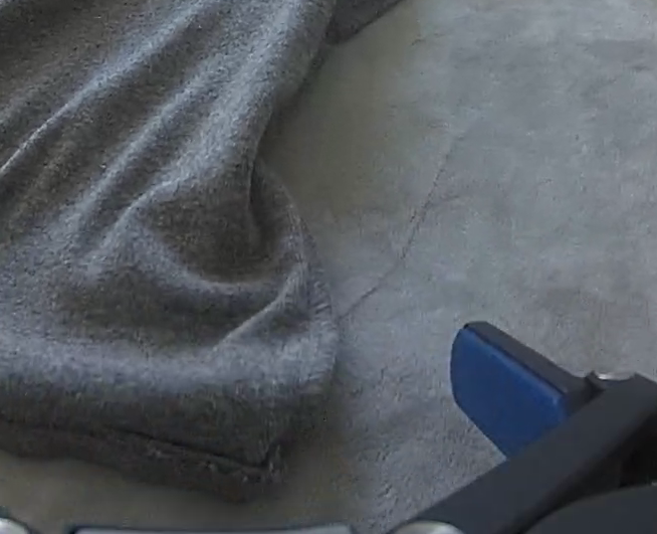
### What's the distance from my viewpoint to the grey sweater at pixel (43,80) (mm)? No need to be exact.
261 millimetres

### Give me the range from the camera to the surface at (652,12). I need it in mm. No need to be exact.
248 millimetres

### Quick sanity check: the surface at (12,397) more than 99 millimetres out from the camera? Write 1 for yes and 0 for no.
1

### Checking: how far is the surface at (446,442) from my camera right now (mm)? No need to be exact.
165 millimetres

